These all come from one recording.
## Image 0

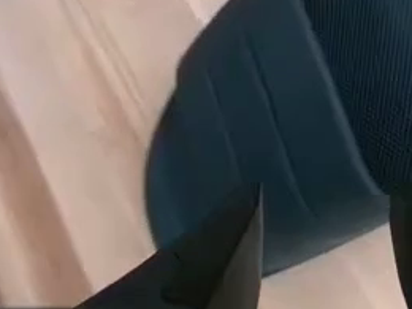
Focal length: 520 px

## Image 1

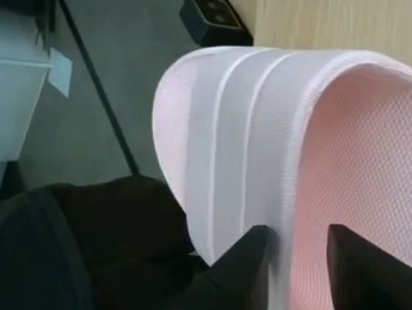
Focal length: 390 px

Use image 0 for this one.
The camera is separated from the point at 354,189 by 13.0 centimetres.
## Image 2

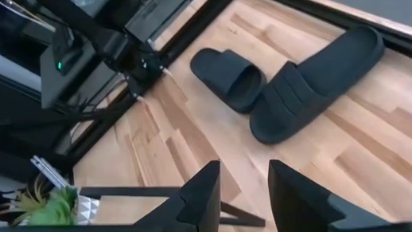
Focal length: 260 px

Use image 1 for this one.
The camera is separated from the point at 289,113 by 11.7 centimetres.
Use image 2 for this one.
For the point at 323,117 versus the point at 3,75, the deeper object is the point at 3,75.
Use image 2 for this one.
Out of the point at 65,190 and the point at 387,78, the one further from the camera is the point at 65,190.
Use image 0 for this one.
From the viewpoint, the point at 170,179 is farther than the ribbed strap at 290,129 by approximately 6.0 centimetres.
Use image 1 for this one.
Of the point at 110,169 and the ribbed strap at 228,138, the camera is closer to the ribbed strap at 228,138.
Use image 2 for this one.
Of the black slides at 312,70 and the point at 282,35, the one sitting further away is the point at 282,35.
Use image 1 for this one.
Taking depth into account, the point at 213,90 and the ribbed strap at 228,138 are 2.6 centimetres apart.
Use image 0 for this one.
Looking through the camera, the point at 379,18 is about 14.8 centimetres away.
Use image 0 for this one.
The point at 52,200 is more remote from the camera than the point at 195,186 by 12.2 centimetres.
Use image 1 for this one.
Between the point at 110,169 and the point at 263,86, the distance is 266.8 centimetres.
